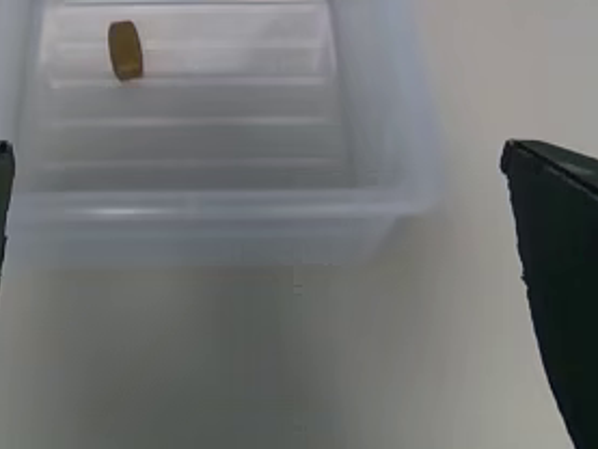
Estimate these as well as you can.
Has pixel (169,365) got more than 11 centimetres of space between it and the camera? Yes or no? yes
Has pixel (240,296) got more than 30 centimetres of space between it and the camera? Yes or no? no
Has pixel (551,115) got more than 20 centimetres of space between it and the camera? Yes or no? yes
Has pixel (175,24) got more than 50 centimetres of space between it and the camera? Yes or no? no
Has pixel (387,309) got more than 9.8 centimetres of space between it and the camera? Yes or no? yes
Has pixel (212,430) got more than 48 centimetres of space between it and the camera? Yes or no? no
